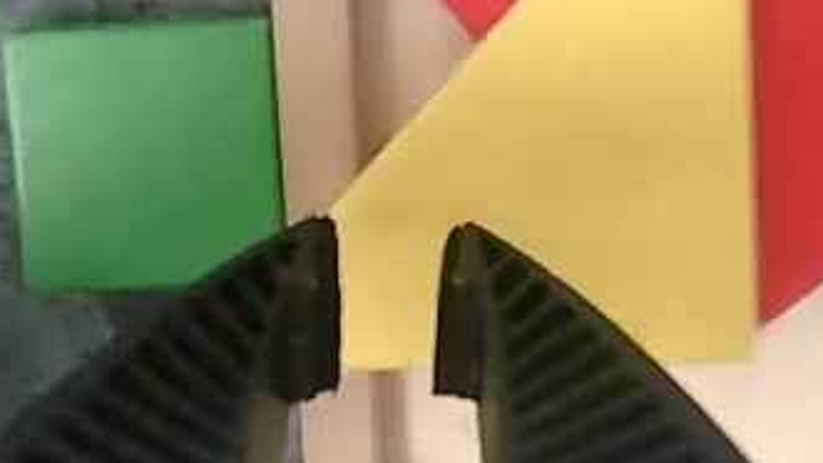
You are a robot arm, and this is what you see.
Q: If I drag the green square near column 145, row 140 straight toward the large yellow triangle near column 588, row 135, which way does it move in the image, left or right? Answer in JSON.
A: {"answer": "right"}
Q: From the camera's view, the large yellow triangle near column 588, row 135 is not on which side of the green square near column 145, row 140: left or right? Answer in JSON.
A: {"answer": "left"}
